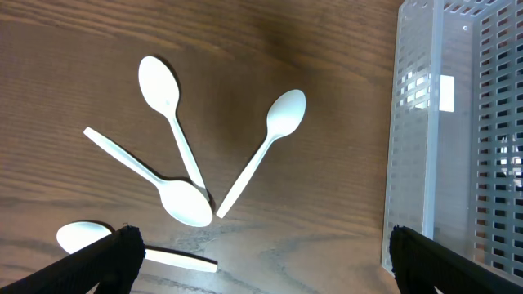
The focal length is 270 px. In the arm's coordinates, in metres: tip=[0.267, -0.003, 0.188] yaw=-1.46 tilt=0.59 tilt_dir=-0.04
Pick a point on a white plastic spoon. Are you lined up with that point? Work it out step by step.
White plastic spoon: pixel (286, 113)
Spot straight below the gripper: (244, 199)
Offset right in the picture ≈ 0.046 m
Offset up in the picture ≈ 0.097 m
Picture right, in the arm's axes = (cos(yaw), sin(yaw)) = (cos(-1.46), sin(-1.46)) = (0.111, -0.994)
Picture up, in the arm's axes = (-sin(yaw), cos(yaw)) = (0.994, 0.111)
Move = offset right × picture right + offset up × picture up = 0.046 × (0.111, -0.994) + 0.097 × (0.994, 0.111) = (0.102, -0.035) m
Goal = tip + move = (0.267, -0.003) + (0.102, -0.035) = (0.369, -0.038) m
Distance to move = √(0.102² + (-0.035)²) = 0.108 m
Lined up (within 0.02 m)? 0.108 ≥ 0.02, so no
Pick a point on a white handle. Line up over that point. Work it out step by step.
White handle: pixel (106, 144)
Spot straight below the gripper: (244, 199)
Offset right in the picture ≈ -0.151 m
Offset up in the picture ≈ 0.058 m
Picture right, in the arm's axes = (cos(yaw), sin(yaw)) = (cos(-1.46), sin(-1.46)) = (0.111, -0.994)
Picture up, in the arm's axes = (-sin(yaw), cos(yaw)) = (0.994, 0.111)
Move = offset right × picture right + offset up × picture up = -0.151 × (0.111, -0.994) + 0.058 × (0.994, 0.111) = (0.041, 0.157) m
Goal = tip + move = (0.267, -0.003) + (0.041, 0.157) = (0.308, 0.154) m
Distance to move = √(0.041² + 0.157²) = 0.162 m
Lined up before the move (within 0.02 m)? 0.162 ≥ 0.02, so no
